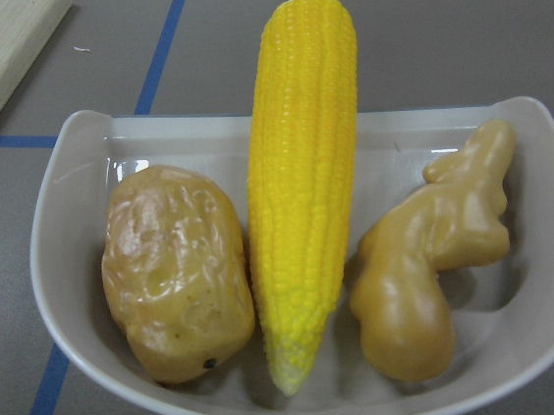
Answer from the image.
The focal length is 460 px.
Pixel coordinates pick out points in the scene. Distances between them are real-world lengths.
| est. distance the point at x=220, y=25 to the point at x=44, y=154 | 16cm |
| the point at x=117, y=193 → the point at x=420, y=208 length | 13cm |
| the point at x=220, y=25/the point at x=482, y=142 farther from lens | the point at x=220, y=25 |
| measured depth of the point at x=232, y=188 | 25cm |
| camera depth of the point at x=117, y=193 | 19cm |
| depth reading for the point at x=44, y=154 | 29cm |
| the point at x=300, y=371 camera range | 18cm |
